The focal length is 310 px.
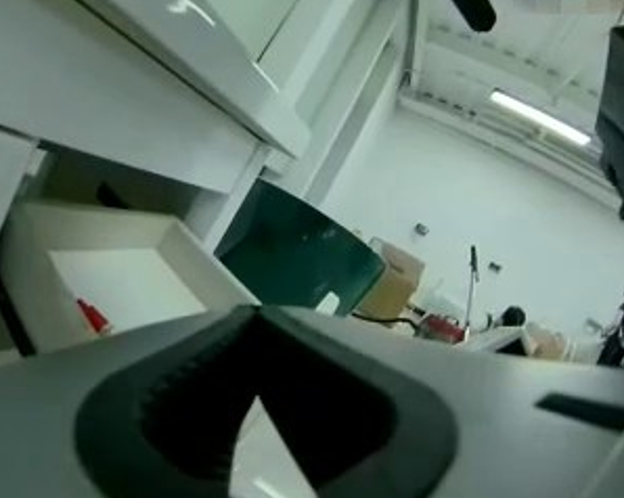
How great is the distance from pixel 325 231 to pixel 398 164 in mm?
3536

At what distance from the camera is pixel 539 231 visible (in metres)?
3.822

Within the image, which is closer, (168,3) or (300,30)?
(168,3)

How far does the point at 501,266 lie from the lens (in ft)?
12.989

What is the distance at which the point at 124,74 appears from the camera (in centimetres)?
16.7

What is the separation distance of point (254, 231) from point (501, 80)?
317.9 cm

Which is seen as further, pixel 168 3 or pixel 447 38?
pixel 447 38

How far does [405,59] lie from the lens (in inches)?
123.58

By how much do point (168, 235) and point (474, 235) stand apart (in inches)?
166.52

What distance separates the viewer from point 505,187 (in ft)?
12.600

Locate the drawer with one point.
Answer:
(107, 275)

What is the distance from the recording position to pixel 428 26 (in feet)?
8.376

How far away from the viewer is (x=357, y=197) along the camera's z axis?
4.120 meters

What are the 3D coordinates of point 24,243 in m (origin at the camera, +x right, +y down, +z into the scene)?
(-0.203, 0.010, 0.177)

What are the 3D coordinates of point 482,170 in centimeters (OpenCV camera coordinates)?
(223.8, -90.7, 386.7)

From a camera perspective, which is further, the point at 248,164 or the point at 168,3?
the point at 248,164

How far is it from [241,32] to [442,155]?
3502mm

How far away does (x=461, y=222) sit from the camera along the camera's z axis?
3981 mm
